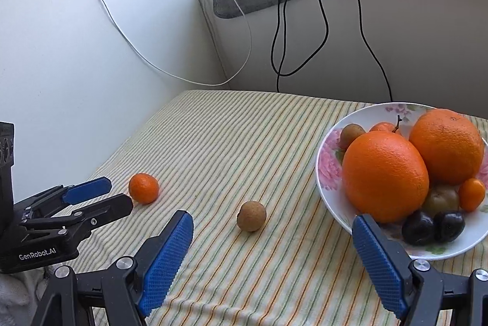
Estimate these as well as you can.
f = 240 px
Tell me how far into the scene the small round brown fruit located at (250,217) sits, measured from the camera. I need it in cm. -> 19.2cm.
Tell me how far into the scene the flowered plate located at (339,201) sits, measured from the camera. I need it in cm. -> 17.6cm.
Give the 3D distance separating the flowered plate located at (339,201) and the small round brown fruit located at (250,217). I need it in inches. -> 2.9in.
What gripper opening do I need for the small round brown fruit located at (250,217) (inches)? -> 0.9in.
